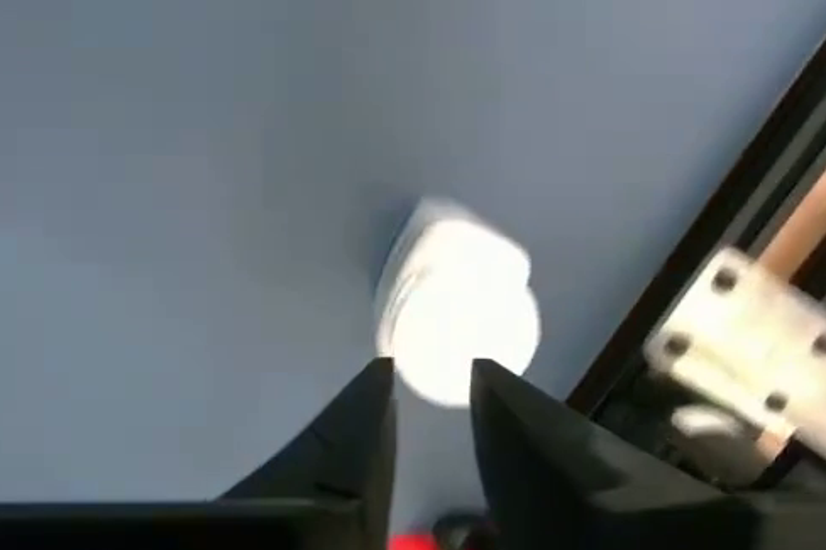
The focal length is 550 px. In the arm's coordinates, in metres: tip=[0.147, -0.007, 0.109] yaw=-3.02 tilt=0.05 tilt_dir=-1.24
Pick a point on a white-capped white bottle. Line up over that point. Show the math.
White-capped white bottle: at (456, 315)
Spot straight below the gripper: (434, 326)
Error right in the picture ≈ 0.005 m
Error up in the picture ≈ 0.002 m
Picture right, in the arm's axes = (cos(yaw), sin(yaw)) = (cos(-3.02), sin(-3.02)) = (-0.993, -0.121)
Picture up, in the arm's axes = (-sin(yaw), cos(yaw)) = (0.121, -0.993)
Move = error right · picture right + error up · picture up = 0.005 · (-0.993, -0.121) + 0.002 · (0.121, -0.993) = (-0.005, -0.003) m
Target = tip + move = (0.147, -0.007) + (-0.005, -0.003) = (0.142, -0.010) m
Distance to move = √((-0.005)² + (-0.003)²) = 0.006 m
Lined up to begin with (within 0.02 m)? 0.006 < 0.02, so yes
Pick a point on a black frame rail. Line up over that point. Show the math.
Black frame rail: at (735, 232)
Spot straight below the gripper: (434, 326)
Error right in the picture ≈ 0.121 m
Error up in the picture ≈ 0.009 m
Picture right, in the arm's axes = (cos(yaw), sin(yaw)) = (cos(-3.02), sin(-3.02)) = (-0.993, -0.121)
Picture up, in the arm's axes = (-sin(yaw), cos(yaw)) = (0.121, -0.993)
Move = error right · picture right + error up · picture up = 0.121 · (-0.993, -0.121) + 0.009 · (0.121, -0.993) = (-0.119, -0.024) m
Target = tip + move = (0.147, -0.007) + (-0.119, -0.024) = (0.028, -0.031) m
Distance to move = √((-0.119)² + (-0.024)²) = 0.121 m
Lined up to begin with (within 0.02 m)? 0.121 ≥ 0.02, so no
